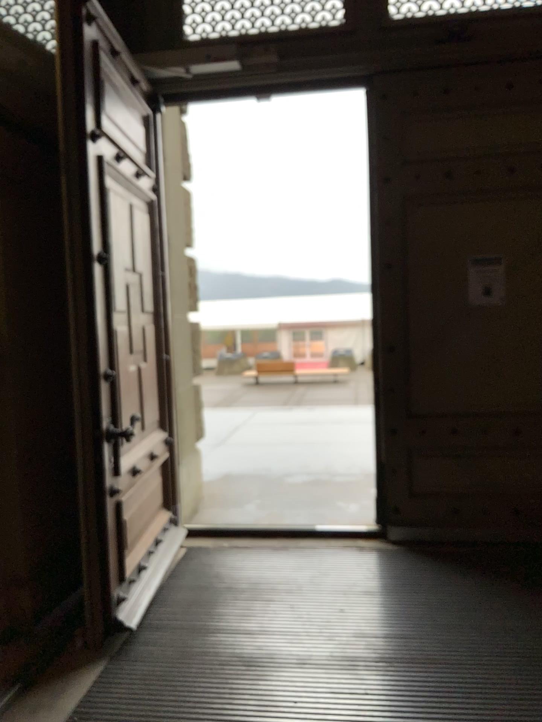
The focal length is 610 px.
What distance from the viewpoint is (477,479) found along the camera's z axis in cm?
382

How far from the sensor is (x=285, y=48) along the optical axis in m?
3.71

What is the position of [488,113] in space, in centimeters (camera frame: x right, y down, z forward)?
(129, -147, 364)

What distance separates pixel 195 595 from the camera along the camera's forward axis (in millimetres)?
3215

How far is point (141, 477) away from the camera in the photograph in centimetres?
334

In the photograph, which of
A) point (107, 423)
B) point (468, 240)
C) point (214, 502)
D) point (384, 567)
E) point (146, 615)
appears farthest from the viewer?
point (214, 502)

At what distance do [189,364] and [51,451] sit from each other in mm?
1681

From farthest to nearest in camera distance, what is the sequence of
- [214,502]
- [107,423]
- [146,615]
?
[214,502], [146,615], [107,423]

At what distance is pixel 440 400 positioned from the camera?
12.5ft

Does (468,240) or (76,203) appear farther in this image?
(468,240)

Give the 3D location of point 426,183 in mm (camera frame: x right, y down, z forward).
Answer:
(942, -1074, 3742)

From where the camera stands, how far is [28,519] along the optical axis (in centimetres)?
305

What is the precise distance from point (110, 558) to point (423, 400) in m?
2.10

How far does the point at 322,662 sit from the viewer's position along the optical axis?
255cm

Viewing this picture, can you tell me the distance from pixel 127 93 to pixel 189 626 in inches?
110

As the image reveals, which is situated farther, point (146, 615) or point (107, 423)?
point (146, 615)

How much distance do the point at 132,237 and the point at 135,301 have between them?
1.15 ft

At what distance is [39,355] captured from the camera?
3.08 m

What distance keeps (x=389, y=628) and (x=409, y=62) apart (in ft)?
10.3

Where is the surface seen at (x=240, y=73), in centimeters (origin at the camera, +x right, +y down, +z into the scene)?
(-20, -174, 372)

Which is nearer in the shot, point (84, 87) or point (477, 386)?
point (84, 87)

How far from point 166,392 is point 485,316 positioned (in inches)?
80.7

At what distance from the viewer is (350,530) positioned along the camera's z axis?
13.2 feet
